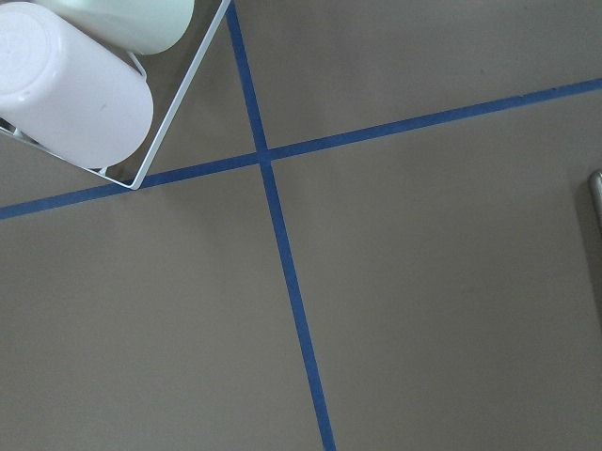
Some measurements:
Checking the point at (540, 360) against the point at (166, 29), the farther from the camera turns out to be the point at (540, 360).
From the lens, the point at (360, 396) is about 0.370 meters away.
The point at (47, 163) is at a depth of 0.368 meters.
